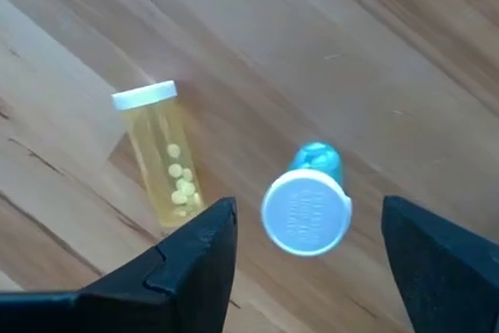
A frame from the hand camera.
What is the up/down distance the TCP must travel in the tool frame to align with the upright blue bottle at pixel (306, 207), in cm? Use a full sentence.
Viewed through the wrist-mounted camera, the upright blue bottle at pixel (306, 207) is displaced vertically from the gripper's boresight by 0.1 cm up.

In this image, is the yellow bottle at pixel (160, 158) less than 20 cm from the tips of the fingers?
yes

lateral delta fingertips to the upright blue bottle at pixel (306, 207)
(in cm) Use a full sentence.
The arm's lateral step to align the jaws with the upright blue bottle at pixel (306, 207) is 0.3 cm left.

